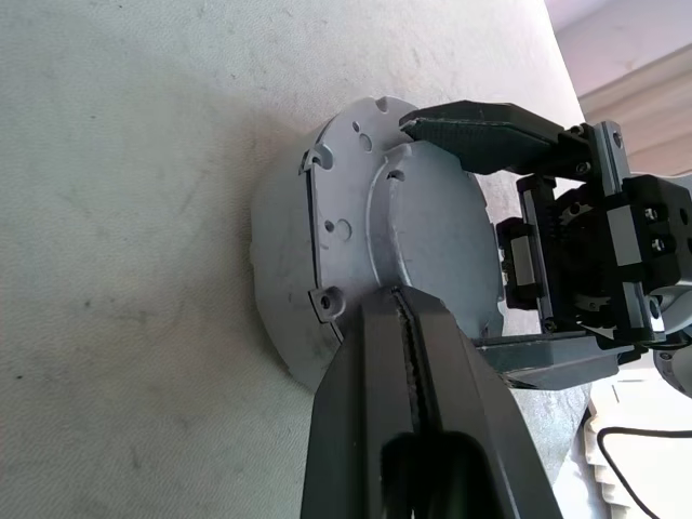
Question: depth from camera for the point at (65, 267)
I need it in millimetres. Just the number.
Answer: 87

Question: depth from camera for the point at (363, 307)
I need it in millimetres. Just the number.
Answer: 83

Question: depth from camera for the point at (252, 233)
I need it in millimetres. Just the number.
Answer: 116

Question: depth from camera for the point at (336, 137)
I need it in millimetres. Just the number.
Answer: 105

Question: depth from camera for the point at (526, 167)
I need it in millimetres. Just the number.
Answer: 150

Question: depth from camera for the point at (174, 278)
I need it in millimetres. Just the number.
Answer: 103

